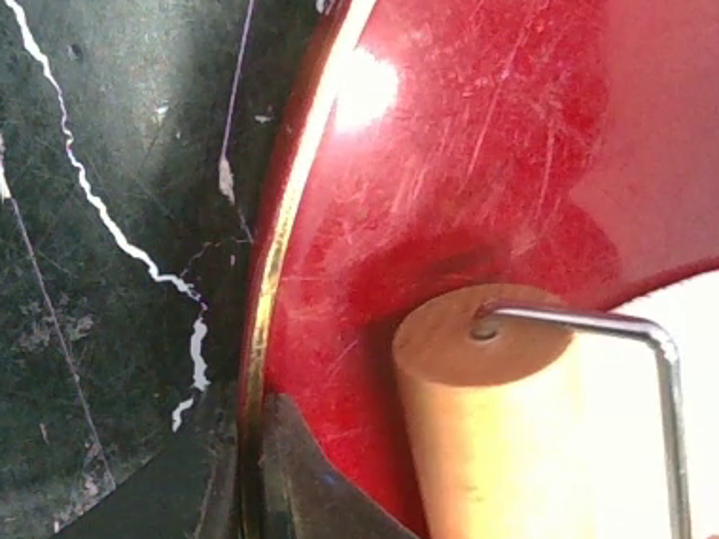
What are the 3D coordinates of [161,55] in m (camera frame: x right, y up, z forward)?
(-0.028, 0.030, 0.115)

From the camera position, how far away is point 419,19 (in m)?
0.124

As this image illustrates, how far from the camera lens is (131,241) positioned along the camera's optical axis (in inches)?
4.94

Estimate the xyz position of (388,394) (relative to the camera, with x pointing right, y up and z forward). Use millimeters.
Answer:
(5, -23, 154)

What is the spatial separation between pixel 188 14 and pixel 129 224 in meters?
0.032

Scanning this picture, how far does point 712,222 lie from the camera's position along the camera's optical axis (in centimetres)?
17.0

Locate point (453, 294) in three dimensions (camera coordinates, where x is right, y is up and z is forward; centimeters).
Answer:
(1.6, -0.5, 15.0)

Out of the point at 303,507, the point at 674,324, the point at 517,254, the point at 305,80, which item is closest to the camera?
the point at 303,507

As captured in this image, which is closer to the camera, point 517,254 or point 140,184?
point 140,184

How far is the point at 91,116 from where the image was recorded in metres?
0.115

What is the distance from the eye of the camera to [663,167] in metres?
0.159

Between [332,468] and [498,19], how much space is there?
73 millimetres

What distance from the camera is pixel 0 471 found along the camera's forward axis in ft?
0.440

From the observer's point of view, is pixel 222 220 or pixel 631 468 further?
pixel 631 468

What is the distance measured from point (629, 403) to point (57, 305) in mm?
121

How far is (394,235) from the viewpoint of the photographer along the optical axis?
0.459 feet

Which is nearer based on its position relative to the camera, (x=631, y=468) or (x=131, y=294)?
(x=131, y=294)

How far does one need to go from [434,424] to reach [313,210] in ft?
0.132

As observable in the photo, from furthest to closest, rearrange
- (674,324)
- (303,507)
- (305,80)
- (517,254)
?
(674,324) → (517,254) → (305,80) → (303,507)

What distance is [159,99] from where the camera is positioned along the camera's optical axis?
4.63 inches

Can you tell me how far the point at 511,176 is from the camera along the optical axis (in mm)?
145
